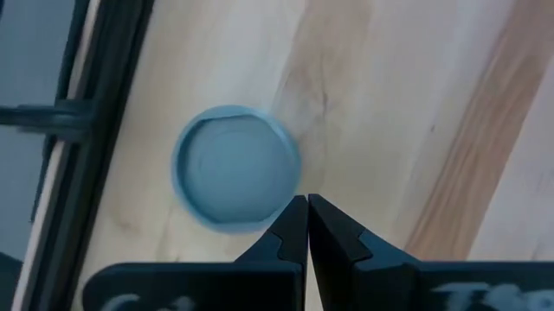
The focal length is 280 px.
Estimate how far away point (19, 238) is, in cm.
18.9
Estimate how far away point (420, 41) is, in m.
0.155
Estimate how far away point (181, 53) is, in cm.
18.1
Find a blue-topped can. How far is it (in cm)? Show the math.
Pixel: (235, 168)
Endpoints: (171, 168), (300, 168)
Size in pixels = 300 - 171 = 129 px
Physical size: about 7.1 cm
Distance from the camera = focal length * physical size / size in pixels = 280 * 7.1 / 129 = 15.4 cm
